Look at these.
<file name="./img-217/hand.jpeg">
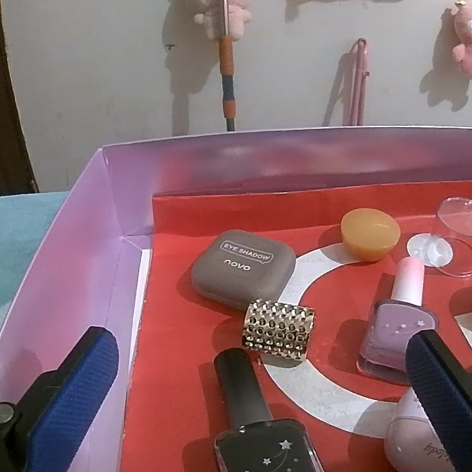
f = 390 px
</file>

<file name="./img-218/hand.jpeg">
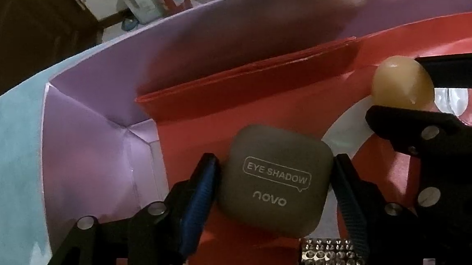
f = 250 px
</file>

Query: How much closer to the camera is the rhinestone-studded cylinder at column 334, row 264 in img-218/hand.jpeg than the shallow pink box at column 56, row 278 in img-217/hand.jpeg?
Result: 5.7 cm
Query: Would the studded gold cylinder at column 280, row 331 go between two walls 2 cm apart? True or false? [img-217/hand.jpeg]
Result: false
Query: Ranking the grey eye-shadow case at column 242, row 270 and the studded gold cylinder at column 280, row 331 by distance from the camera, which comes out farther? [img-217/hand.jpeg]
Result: the grey eye-shadow case
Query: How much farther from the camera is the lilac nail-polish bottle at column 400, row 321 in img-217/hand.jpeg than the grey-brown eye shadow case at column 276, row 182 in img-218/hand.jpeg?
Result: 6.7 cm
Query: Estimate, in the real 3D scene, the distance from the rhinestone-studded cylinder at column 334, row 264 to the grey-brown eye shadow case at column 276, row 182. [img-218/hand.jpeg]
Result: approx. 4.5 cm
